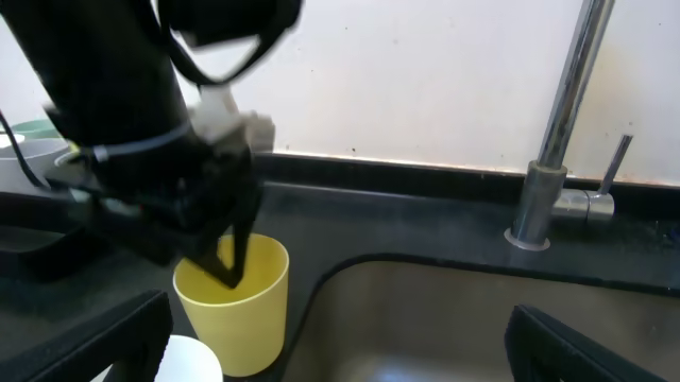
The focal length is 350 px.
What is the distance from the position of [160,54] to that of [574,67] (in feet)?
1.100

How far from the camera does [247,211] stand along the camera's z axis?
9.04 inches

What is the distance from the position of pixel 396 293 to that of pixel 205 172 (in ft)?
0.910

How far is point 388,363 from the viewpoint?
17.05 inches

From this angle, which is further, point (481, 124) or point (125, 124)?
point (481, 124)

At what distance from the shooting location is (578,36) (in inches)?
11.84

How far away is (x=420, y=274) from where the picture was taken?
38.3 centimetres

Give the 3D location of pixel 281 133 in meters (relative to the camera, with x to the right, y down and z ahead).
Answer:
(-0.084, -0.090, 0.512)

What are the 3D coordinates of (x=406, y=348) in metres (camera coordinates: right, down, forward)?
(0.084, 0.191, 0.430)

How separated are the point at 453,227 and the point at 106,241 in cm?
40.2

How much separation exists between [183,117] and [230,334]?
0.459ft

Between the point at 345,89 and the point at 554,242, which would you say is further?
the point at 345,89

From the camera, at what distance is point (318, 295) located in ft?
1.092

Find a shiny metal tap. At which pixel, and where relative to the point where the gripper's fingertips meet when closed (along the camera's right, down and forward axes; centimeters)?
[562,117], offset (21.6, -10.9, 23.6)

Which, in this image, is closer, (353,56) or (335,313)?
(335,313)

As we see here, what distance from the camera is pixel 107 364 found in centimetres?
7.2

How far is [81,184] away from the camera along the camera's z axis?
0.568ft

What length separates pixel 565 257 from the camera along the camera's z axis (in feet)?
1.237
